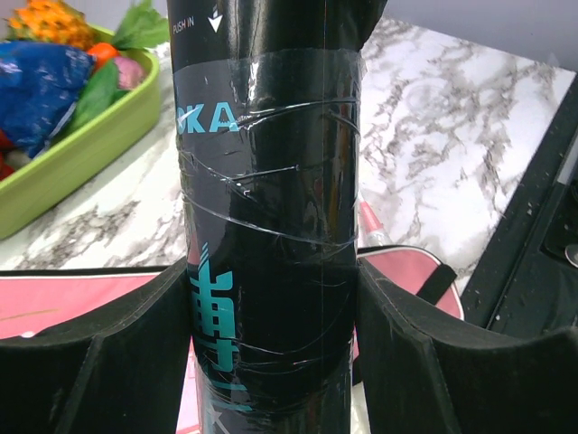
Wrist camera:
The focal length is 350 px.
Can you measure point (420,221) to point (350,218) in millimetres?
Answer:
321 millimetres
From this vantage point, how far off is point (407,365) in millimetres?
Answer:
77 millimetres
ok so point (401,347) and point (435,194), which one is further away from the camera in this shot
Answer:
point (435,194)
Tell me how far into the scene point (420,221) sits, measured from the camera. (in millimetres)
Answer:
410 millimetres
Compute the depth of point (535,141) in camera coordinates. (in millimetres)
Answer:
467 millimetres
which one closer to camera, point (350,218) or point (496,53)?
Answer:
point (350,218)
